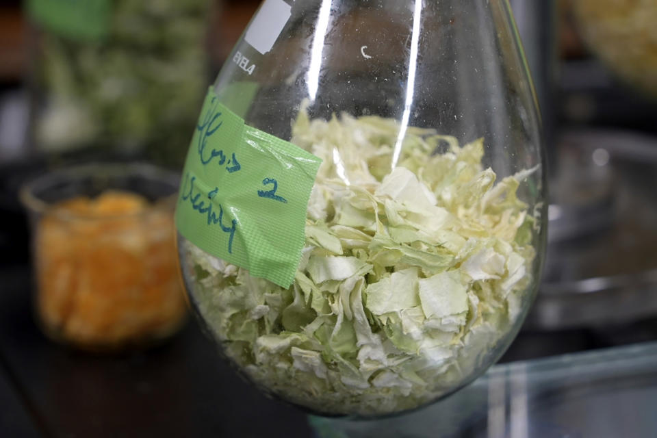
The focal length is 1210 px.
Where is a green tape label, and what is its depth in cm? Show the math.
Position in the image: (246, 194)
Edge pixels: (209, 90), (282, 286)
Size in pixels = √((282 − 209)² + (286 − 90)²) = 209 px
Physical size ≈ 7.3 cm
Depth = focal length × physical size / size in pixels = 1210 × 7.3 / 209 = 42.3 cm
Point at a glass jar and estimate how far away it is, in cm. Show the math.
Position in the image: (105, 256)
Edge pixels: (92, 165), (120, 349)
Size in pixels = √((120 − 92)² + (349 − 165)²) = 186 px
Physical size ≈ 9.2 cm
Depth = focal length × physical size / size in pixels = 1210 × 9.2 / 186 = 59.8 cm
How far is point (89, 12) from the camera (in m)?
0.698
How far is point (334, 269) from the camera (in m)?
0.411
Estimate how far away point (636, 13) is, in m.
0.602
